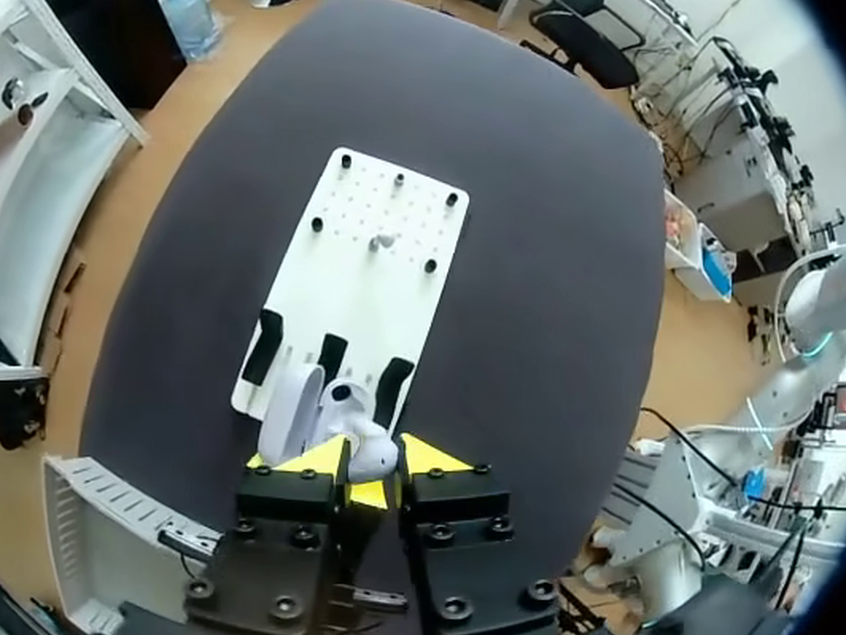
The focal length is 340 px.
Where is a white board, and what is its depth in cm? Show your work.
Pixel: (337, 288)
Edge pixels: (279, 274), (428, 329)
Size in pixels = √((428 − 279)² + (329 − 274)²) = 159 px
Actual size ≈ 15.8 cm
Depth = focal length × actual size / size in pixels = 340 × 15.8 / 159 = 33.8 cm
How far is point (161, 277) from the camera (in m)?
0.314
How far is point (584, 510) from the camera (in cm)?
33.1
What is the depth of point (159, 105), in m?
1.081
